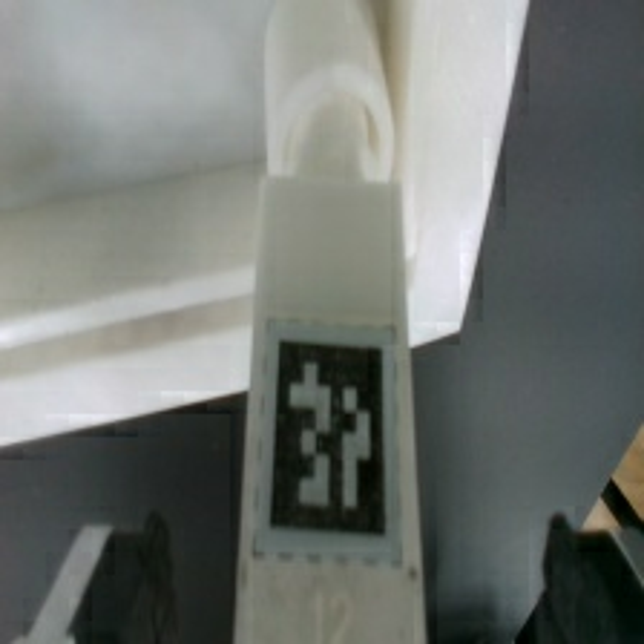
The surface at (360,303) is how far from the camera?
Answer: Close to 90 mm.
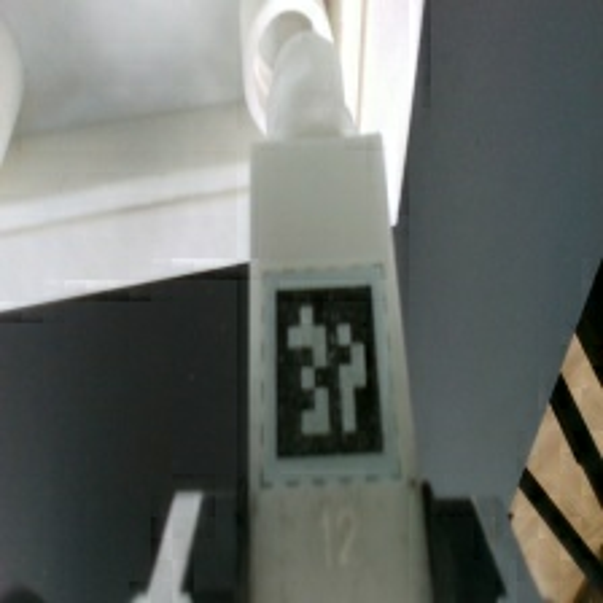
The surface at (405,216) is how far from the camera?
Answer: Close to 227 mm.
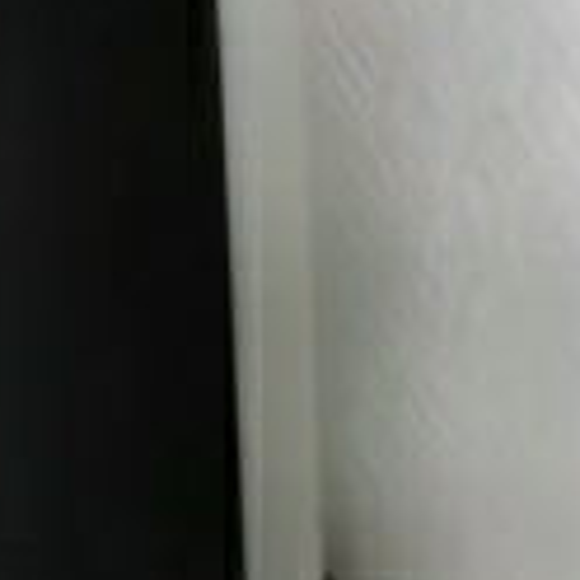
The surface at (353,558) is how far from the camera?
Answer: Close to 112 mm.
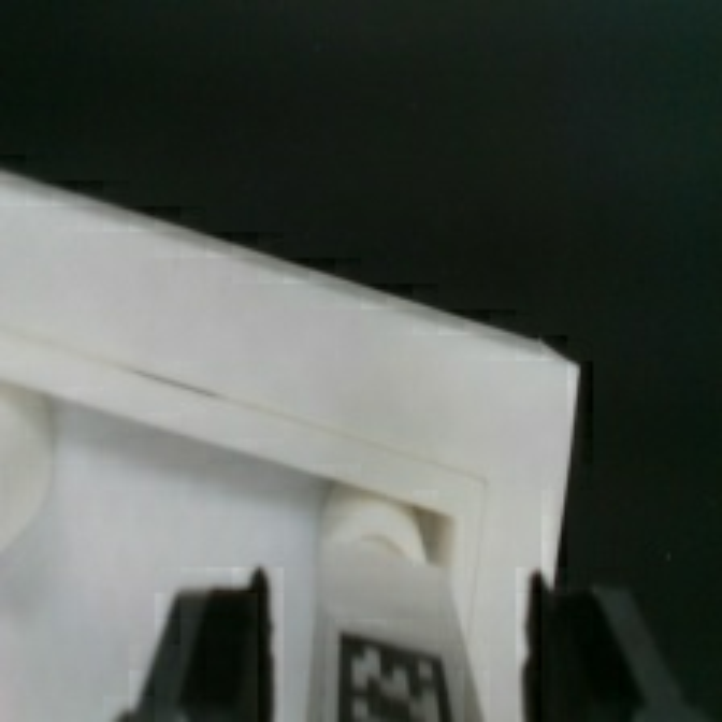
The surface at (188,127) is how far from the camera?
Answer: Close to 150 mm.
